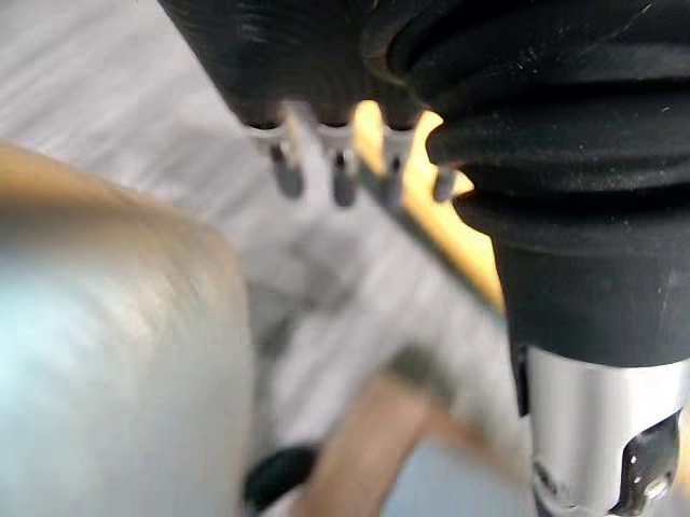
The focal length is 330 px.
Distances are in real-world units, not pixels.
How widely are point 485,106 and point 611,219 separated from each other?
0.106ft

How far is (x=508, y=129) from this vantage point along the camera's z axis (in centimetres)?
6.1

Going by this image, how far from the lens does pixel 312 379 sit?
0.577m

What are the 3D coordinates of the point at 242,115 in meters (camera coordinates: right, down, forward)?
(-0.034, -0.047, 0.100)

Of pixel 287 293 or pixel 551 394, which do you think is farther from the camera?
pixel 287 293

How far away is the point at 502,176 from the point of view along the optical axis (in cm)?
7.2

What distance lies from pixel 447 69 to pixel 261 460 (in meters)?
0.615

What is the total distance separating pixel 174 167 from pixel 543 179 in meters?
0.519

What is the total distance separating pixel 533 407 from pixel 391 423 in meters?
0.389

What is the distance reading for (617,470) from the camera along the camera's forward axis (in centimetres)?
12.4

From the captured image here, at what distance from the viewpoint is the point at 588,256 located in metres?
0.069

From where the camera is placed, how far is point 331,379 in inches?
23.35

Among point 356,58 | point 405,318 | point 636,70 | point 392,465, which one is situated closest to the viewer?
point 636,70

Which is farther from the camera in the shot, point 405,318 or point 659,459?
point 405,318

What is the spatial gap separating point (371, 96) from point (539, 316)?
0.086 m

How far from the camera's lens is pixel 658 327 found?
0.088 meters

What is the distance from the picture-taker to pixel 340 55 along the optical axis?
0.078 m

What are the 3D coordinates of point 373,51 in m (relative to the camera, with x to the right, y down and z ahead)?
(0.004, -0.046, 0.069)

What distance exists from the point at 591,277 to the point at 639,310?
0.061ft

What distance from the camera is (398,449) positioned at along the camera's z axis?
45.0 cm

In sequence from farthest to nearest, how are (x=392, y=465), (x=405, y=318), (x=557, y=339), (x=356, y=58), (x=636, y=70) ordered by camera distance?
(x=405, y=318) → (x=392, y=465) → (x=557, y=339) → (x=356, y=58) → (x=636, y=70)

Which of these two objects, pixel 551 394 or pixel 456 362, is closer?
pixel 551 394

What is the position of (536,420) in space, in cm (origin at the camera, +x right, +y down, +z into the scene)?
(7.7, 6.4, 13.9)
